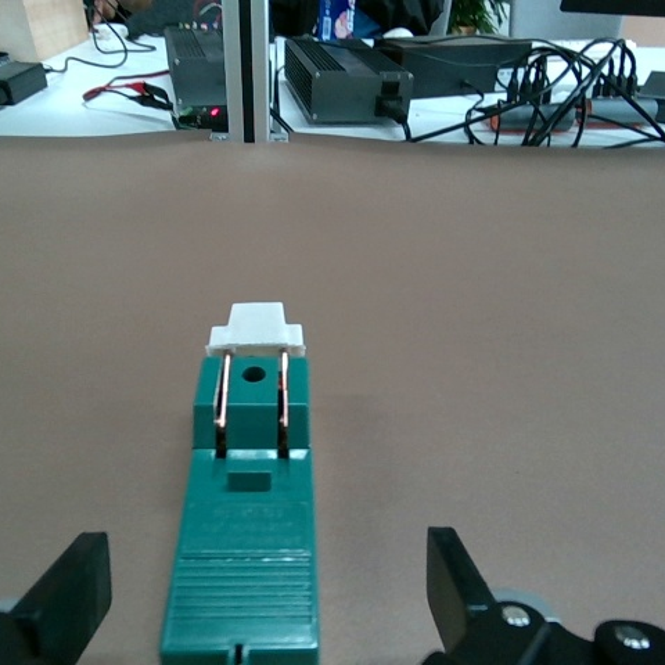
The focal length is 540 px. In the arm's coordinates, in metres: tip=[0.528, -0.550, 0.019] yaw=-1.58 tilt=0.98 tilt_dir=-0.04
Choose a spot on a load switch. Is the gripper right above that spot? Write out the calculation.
Load switch: pixel (250, 546)
Going straight down, the gripper lands at: (271, 541)
Error right in the image ≈ -0.006 m
Error up in the image ≈ -0.002 m
Image right, in the arm's axes = (cos(yaw), sin(yaw)) = (cos(-1.58), sin(-1.58)) = (-0.009, -1.000)
Image up, in the arm's axes = (-sin(yaw), cos(yaw)) = (1.000, -0.009)
Move = error right × image right + error up × image up = -0.006 × (-0.009, -1.000) + (-0.002) × (1.000, -0.009) = (-0.002, 0.006) m
New position = tip + move = (0.528, -0.550) + (-0.002, 0.006) = (0.526, -0.544) m
Length of the move = √((-0.002)² + 0.006²) = 0.006 m
Lined up (within 0.02 m)? 0.006 < 0.02, so yes
